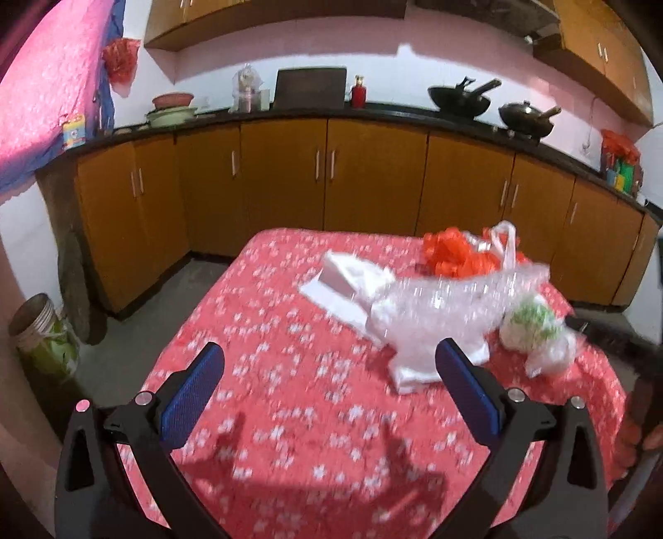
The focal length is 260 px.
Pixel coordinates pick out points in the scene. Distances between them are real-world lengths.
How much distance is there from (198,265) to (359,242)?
116.0cm

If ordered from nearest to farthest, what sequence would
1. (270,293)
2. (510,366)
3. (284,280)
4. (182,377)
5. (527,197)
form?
(182,377) < (510,366) < (270,293) < (284,280) < (527,197)

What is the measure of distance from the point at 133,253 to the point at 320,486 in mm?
1150

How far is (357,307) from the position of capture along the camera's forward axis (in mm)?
280

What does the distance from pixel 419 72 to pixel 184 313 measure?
174.0cm

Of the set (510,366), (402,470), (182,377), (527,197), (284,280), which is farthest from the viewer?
(527,197)

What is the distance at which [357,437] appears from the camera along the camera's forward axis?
154 mm

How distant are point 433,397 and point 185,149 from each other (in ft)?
4.298

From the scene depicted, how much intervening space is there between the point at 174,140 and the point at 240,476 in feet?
4.393

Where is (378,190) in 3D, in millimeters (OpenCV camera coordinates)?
(182, -307, 943)

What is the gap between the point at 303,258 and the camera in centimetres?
37.1

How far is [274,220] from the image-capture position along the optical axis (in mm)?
1086

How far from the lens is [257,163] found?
3.184 feet

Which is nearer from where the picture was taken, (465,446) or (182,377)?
(182,377)

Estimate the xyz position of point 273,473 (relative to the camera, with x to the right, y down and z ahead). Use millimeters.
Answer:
(-38, 134, 125)

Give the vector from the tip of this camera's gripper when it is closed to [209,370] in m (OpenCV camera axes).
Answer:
(-0.050, 0.007, -0.039)

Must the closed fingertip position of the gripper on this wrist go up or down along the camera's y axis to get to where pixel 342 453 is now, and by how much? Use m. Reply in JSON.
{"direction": "down", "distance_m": 0.091}

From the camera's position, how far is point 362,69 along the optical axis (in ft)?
3.698

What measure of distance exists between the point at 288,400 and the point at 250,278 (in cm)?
18.5

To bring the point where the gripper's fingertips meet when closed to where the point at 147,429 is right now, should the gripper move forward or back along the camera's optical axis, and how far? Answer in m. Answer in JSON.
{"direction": "back", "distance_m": 0.083}

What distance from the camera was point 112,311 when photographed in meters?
0.802

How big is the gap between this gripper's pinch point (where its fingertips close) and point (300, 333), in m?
0.123

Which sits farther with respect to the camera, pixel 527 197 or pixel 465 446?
pixel 527 197

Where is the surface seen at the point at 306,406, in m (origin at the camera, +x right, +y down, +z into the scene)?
(-0.019, 0.105, 0.176)

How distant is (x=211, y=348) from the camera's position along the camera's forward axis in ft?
0.318

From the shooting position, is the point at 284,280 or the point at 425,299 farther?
the point at 284,280

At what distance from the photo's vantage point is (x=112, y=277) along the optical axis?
0.762 metres
